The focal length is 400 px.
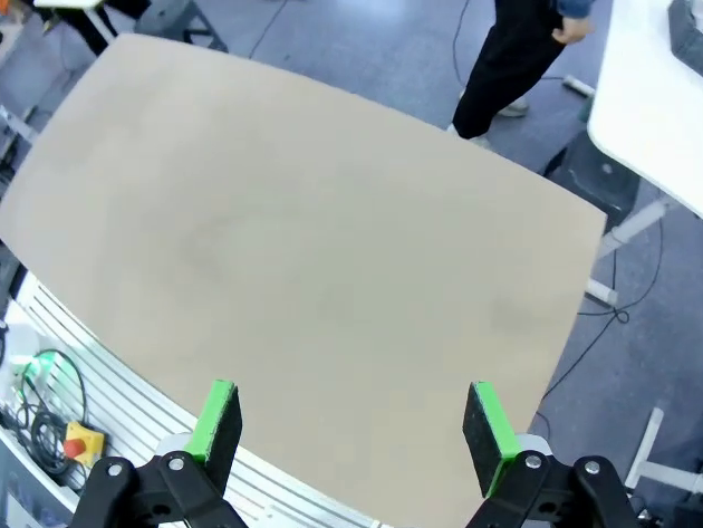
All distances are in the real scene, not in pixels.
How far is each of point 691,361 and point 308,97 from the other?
181.2 cm

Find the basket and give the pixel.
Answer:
(695,19)

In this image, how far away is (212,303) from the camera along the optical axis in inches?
23.88

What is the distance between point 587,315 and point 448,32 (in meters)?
1.540

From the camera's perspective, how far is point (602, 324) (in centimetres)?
136.7

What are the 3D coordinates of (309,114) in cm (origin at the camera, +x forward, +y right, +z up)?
(68.6, -7.5, 26.6)

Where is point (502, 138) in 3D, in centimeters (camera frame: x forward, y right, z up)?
(164.3, 66.4, 55.4)

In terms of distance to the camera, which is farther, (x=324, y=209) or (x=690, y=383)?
(x=690, y=383)

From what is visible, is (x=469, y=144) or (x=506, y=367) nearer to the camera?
(x=506, y=367)

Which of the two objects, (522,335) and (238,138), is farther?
(238,138)

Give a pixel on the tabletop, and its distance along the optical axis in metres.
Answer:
(297, 221), 0.631 metres

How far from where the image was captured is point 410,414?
0.540m

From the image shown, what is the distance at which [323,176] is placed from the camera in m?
0.648

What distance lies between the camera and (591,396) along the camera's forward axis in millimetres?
1299

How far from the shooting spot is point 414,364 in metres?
0.559

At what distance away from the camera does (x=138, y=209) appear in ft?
2.185

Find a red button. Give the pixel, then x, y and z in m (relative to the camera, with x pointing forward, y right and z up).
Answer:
(77, 445), at (0.607, -0.541, -0.354)

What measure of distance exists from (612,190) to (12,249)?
1648mm

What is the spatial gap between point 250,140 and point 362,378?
44.6cm

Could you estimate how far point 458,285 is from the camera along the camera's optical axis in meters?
0.584
